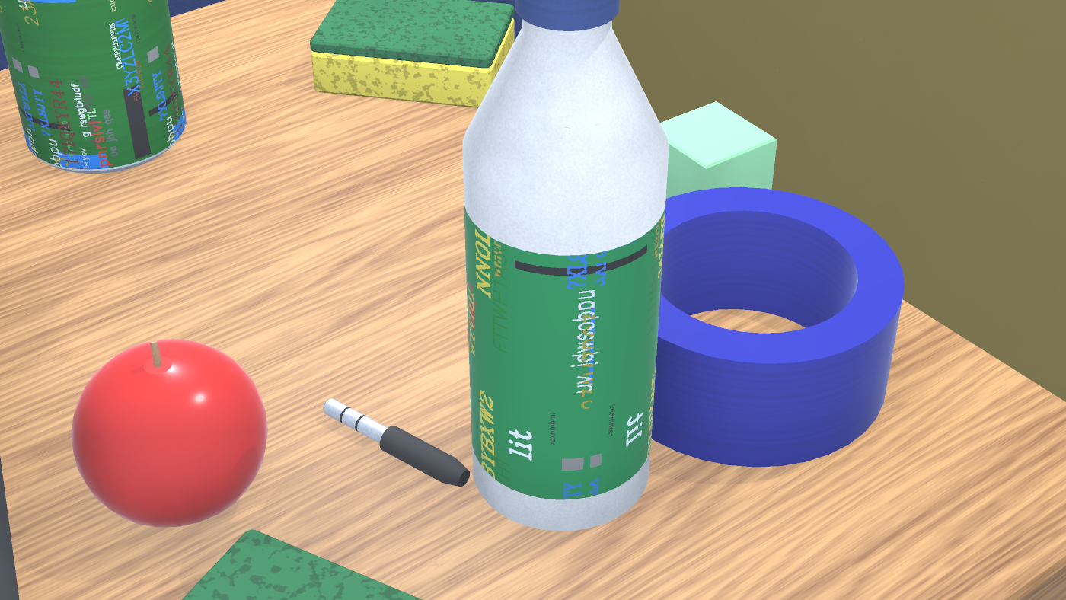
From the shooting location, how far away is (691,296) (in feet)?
2.03

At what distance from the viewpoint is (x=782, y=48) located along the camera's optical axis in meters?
0.92

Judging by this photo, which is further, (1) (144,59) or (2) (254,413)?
(1) (144,59)

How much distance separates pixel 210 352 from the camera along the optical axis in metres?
0.52

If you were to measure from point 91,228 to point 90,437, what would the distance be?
0.642 feet

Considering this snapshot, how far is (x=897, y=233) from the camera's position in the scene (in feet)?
2.97

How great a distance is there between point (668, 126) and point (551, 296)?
21.7cm

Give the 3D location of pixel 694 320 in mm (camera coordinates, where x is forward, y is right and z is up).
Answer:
(545, 57, -7)

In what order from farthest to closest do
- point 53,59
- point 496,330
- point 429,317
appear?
point 53,59
point 429,317
point 496,330

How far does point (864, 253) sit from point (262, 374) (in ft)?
0.76

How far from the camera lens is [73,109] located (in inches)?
26.94

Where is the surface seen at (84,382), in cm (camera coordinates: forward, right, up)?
(59.2, -17.1, -3.2)

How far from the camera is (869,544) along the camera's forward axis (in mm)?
525

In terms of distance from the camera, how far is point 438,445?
564mm

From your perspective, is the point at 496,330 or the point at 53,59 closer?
the point at 496,330

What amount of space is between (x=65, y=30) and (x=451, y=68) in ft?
0.59

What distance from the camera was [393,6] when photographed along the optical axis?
0.78 metres
